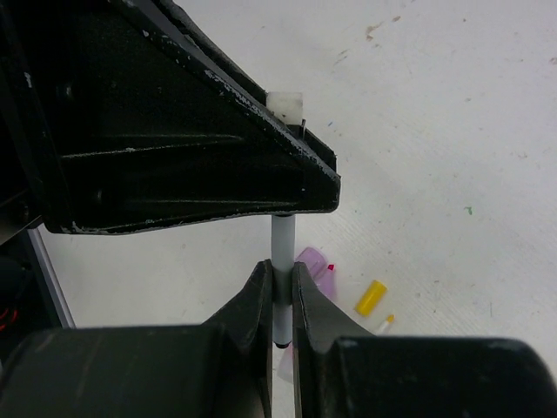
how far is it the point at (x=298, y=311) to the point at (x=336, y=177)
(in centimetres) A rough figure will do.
4

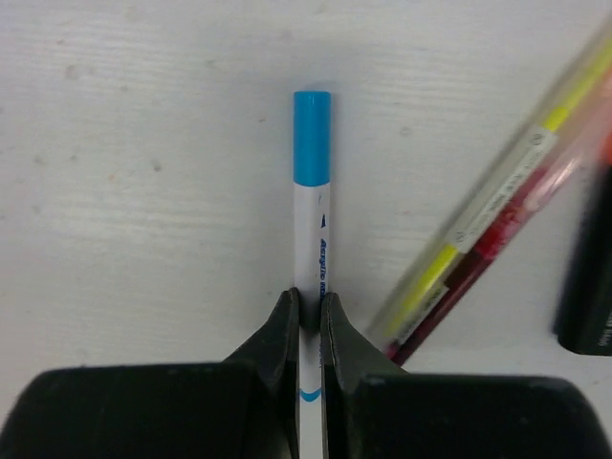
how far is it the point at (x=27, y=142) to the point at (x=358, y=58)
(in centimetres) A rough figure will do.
12

